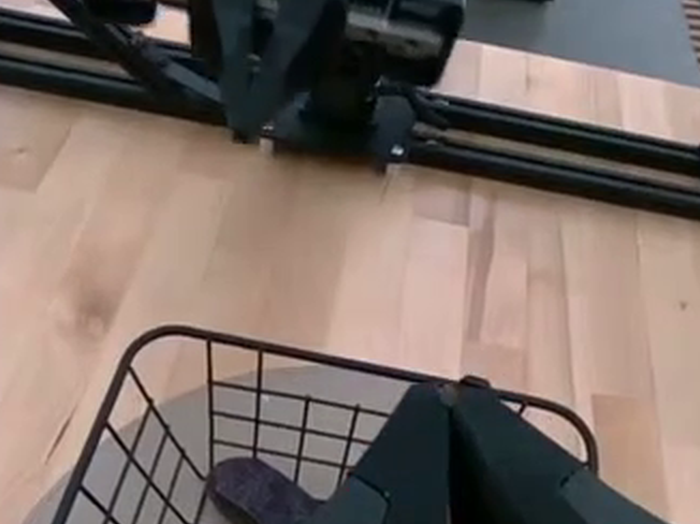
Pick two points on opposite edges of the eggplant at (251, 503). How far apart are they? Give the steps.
True size ≈ 3.8 cm
Edge pixels: (234, 522), (281, 472)
Size in pixels = √((281 - 234)² + (522 - 472)²) = 69 px
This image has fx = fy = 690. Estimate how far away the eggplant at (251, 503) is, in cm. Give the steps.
Distance from the camera = focal length × true size / size in pixels = 690 × 3.8 / 69 = 38.0 cm
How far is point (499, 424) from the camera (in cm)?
9.1
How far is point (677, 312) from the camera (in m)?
0.560
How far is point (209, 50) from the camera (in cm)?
33.1
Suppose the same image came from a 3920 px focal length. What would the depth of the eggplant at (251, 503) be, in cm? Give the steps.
Distance from the camera = focal length × true size / size in pixels = 3920 × 3.8 / 69 = 215.9 cm
